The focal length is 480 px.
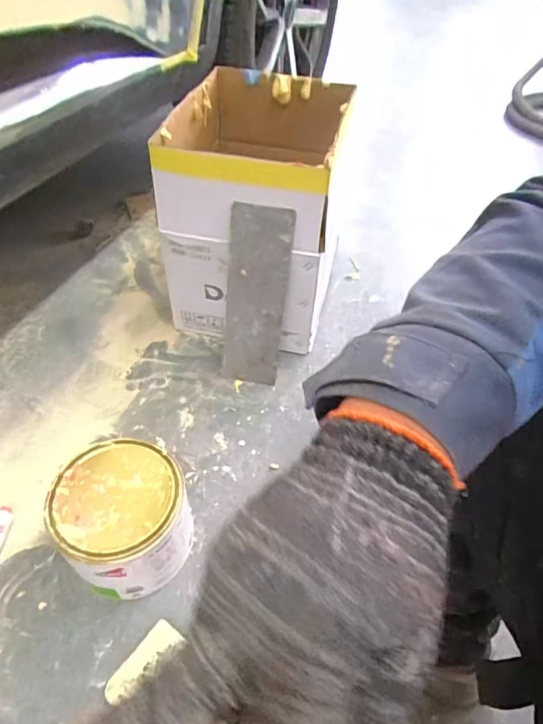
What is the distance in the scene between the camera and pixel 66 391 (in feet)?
2.85

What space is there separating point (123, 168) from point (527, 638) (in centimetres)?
117.9

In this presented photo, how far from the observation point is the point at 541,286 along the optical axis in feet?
0.78

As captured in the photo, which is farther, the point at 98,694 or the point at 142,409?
the point at 142,409

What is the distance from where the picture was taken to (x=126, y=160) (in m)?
1.13

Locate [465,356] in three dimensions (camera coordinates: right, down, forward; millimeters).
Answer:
(86, -3, 215)

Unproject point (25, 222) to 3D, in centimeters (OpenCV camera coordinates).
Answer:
(-54.1, -30.7, 106.5)

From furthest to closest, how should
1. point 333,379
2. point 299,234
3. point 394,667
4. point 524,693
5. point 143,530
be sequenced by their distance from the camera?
point 299,234, point 143,530, point 524,693, point 333,379, point 394,667

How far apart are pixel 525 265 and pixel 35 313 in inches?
38.10

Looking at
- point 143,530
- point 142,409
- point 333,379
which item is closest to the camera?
point 333,379

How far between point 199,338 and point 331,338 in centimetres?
25.9

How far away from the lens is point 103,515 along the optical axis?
56.2 centimetres

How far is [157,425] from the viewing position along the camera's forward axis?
817 mm

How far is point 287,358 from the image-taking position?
0.94 m

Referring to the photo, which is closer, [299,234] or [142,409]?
[299,234]

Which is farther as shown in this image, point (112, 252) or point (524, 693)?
point (112, 252)

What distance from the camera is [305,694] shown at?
0.14 m

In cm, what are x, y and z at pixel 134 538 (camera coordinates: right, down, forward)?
(-15.5, 20.0, 54.9)

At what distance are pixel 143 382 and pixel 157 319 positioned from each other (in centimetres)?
17.3

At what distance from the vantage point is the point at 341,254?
1.12m

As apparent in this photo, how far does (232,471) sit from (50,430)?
0.32 m

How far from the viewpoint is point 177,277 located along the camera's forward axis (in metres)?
0.87

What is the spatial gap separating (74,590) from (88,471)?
0.16 meters
